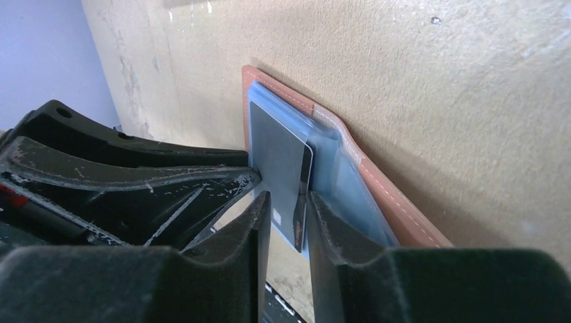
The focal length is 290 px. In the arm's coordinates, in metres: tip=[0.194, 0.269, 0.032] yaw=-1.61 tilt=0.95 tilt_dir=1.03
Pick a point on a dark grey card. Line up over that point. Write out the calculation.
Dark grey card: at (280, 154)
Where the gripper would land: (301, 190)
Offset right in the image ≈ -0.018 m
Offset up in the image ≈ 0.014 m
Image right, in the arm's axes = (cos(yaw), sin(yaw)) = (cos(-1.61), sin(-1.61)) = (-0.039, -0.999)
Image up, in the arm's axes = (-sin(yaw), cos(yaw)) = (0.999, -0.039)
Move = offset right × image right + offset up × image up = -0.018 × (-0.039, -0.999) + 0.014 × (0.999, -0.039) = (0.015, 0.017) m
Goal = tip + move = (0.194, 0.269) + (0.015, 0.017) = (0.209, 0.286) m
Distance to move = √(0.015² + 0.017²) = 0.023 m
Lined up to begin with (within 0.02 m)? 0.023 ≥ 0.02, so no
